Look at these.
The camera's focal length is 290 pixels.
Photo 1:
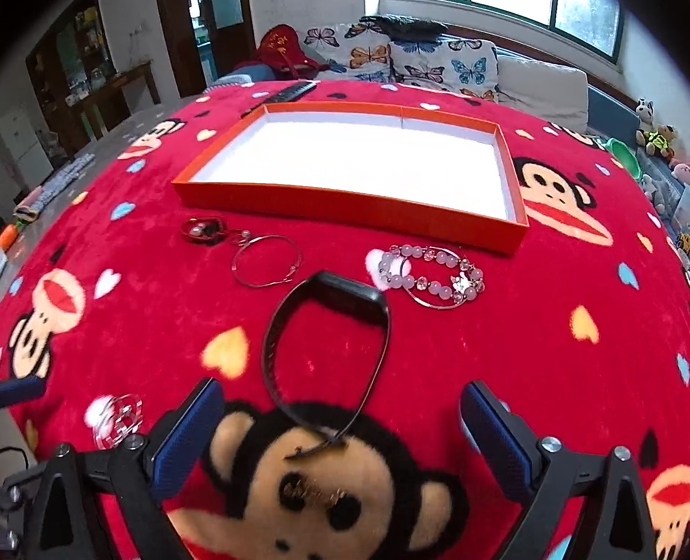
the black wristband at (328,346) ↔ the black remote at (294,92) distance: 425 mm
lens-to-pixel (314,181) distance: 253 mm
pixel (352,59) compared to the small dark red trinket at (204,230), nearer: The small dark red trinket at (204,230)
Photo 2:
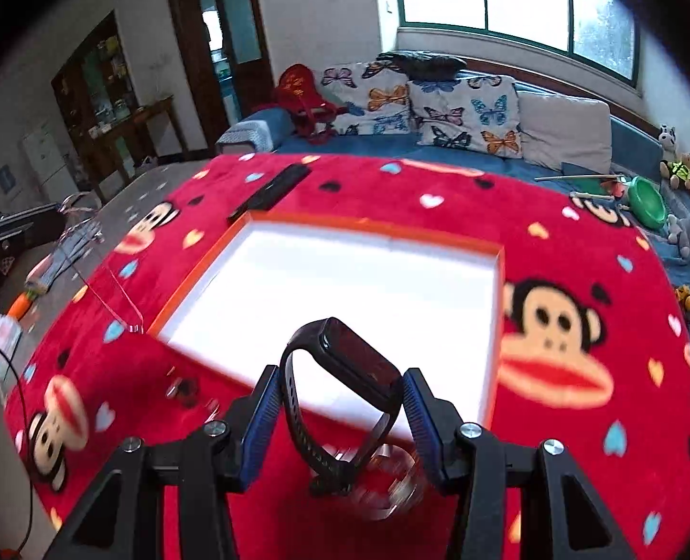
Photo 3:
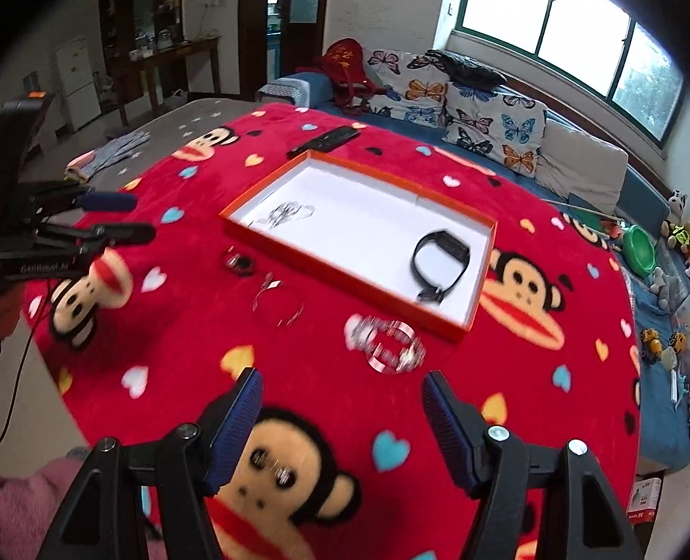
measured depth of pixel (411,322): 275 mm
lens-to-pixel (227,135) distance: 508 mm
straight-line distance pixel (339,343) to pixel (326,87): 1594 mm
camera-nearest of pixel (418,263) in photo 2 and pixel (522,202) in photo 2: Pixel (418,263) in photo 2
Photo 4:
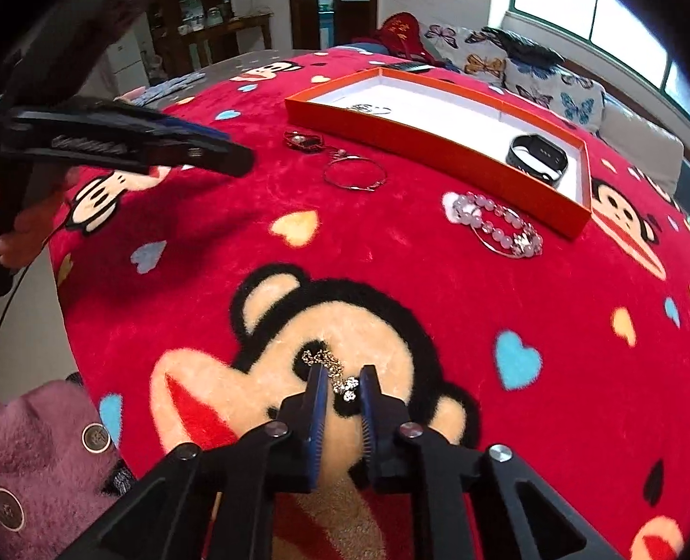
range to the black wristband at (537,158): 241 mm
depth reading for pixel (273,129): 272 mm
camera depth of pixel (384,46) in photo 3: 1447 mm
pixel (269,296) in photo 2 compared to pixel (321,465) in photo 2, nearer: Pixel (321,465) in photo 2
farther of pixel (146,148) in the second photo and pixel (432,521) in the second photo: Pixel (146,148) in the second photo
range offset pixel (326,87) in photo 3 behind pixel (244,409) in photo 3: 1288 mm
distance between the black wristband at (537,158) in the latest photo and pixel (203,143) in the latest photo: 304 mm
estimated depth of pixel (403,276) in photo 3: 313 mm
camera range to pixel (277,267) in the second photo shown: 313 mm
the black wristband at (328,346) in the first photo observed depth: 158 mm
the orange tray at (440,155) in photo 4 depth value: 207 mm
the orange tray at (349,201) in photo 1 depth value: 198 mm
